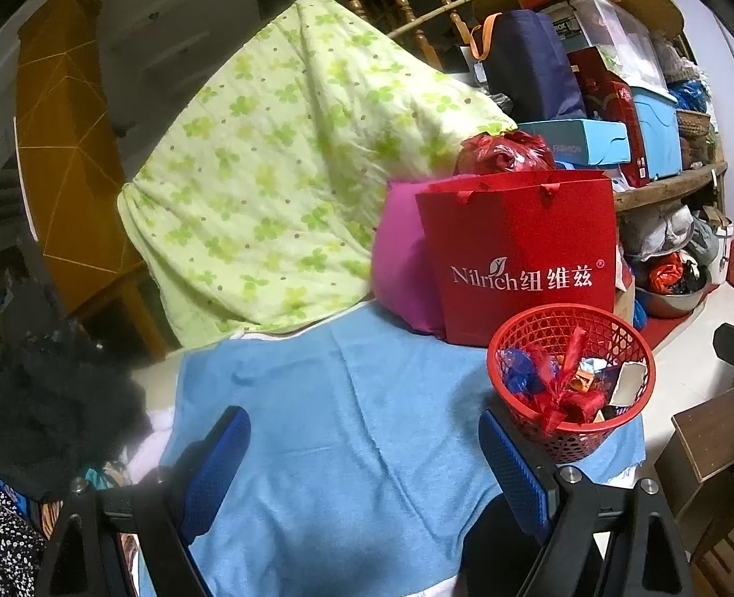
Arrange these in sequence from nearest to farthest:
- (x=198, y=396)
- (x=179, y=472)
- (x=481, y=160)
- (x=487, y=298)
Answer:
(x=179, y=472)
(x=487, y=298)
(x=481, y=160)
(x=198, y=396)

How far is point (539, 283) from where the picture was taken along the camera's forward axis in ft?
1.47

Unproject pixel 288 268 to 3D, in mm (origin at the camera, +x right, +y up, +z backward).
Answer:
(-298, 117, -1162)

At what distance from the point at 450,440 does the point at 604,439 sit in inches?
9.26

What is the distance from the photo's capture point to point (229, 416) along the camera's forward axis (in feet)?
0.34

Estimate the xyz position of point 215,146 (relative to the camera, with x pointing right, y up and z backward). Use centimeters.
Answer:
(-60.3, 62.5, -105.2)

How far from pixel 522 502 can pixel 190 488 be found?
0.10 meters

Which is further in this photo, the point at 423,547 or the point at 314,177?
the point at 314,177

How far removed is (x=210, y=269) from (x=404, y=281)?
772mm

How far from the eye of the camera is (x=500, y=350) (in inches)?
15.83

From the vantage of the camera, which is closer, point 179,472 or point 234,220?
point 179,472

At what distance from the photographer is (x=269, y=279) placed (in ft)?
3.72

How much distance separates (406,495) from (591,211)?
0.48 metres

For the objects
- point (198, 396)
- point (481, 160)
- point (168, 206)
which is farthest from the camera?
point (168, 206)

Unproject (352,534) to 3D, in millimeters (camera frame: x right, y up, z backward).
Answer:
(-17, -308, -326)

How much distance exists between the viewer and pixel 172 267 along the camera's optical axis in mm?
1052

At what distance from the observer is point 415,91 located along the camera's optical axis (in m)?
0.77

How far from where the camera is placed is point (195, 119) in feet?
3.31

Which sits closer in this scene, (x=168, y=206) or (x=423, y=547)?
(x=423, y=547)

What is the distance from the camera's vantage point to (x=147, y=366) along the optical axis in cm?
97.8

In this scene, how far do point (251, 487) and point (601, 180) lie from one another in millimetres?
739

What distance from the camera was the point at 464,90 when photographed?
720 millimetres

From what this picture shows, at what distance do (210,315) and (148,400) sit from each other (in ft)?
1.50
